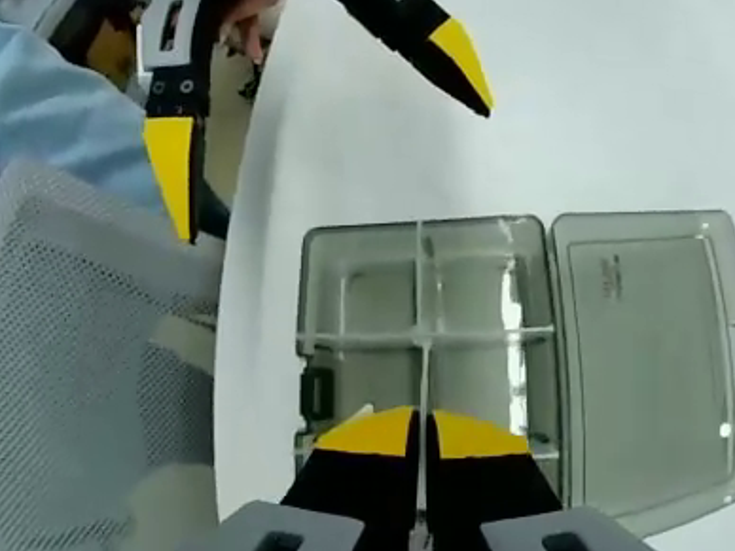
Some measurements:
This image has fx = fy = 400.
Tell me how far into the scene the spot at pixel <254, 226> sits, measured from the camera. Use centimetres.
26.0 centimetres
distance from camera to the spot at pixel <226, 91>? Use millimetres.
1318 millimetres
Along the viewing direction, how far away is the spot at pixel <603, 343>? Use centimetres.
16.2 centimetres
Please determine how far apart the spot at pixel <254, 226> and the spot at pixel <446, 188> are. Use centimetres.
12.8 centimetres
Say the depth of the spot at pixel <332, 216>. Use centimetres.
24.7 centimetres
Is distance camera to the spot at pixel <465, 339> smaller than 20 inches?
yes
